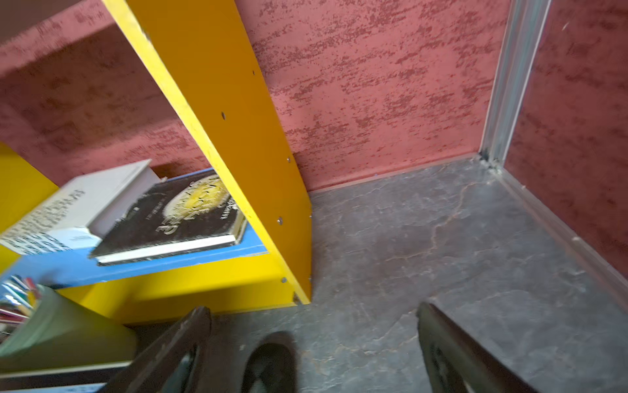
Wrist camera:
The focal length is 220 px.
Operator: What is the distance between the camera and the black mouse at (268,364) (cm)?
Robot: 25.9
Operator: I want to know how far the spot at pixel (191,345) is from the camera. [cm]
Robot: 8.4
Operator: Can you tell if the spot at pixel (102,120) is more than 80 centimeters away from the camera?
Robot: no
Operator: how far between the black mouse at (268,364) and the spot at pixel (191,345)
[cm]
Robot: 22.0
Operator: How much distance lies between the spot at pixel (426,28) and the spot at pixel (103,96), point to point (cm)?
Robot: 58.7
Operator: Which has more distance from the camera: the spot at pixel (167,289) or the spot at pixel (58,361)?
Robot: spot at pixel (167,289)
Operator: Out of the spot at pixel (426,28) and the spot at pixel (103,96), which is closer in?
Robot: spot at pixel (426,28)
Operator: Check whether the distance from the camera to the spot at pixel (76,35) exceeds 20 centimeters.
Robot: yes
